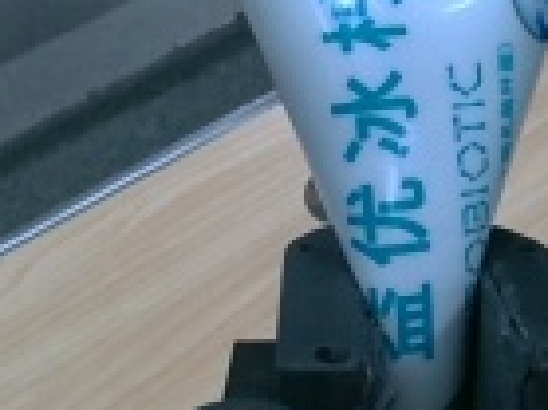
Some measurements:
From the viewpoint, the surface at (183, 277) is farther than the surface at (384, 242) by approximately 35.8 centimeters.
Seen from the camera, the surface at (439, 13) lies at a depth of 8.0 centimeters.
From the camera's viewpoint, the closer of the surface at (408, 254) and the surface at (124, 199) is the surface at (408, 254).
